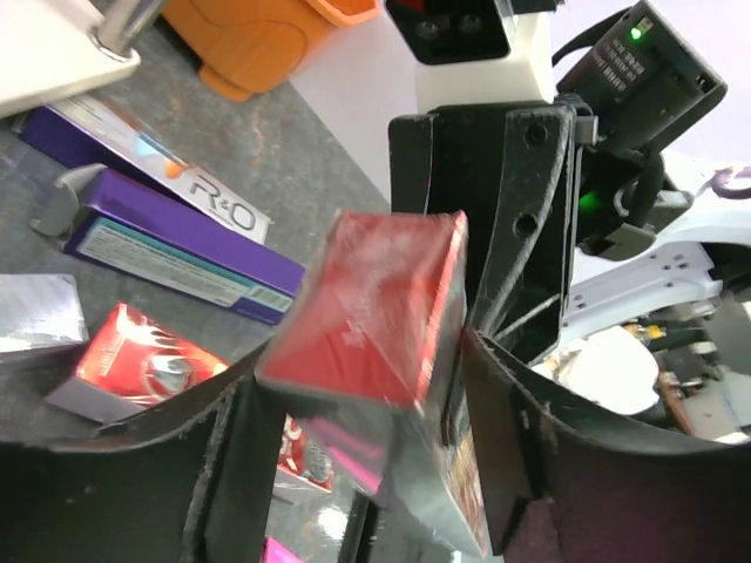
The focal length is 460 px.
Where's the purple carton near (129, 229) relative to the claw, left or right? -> left
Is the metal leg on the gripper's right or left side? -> left
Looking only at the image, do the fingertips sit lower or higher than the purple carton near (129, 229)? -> Lower
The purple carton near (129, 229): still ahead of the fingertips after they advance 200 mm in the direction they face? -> No
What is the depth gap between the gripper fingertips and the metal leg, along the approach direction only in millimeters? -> 269
